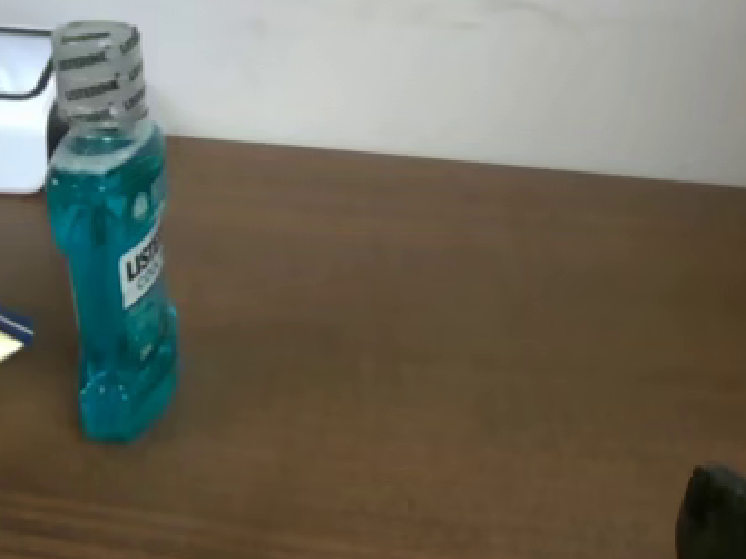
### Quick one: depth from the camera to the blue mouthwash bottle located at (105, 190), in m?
0.266 m

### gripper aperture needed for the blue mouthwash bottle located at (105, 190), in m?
0.041 m

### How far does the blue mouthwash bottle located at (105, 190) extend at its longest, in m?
0.177 m

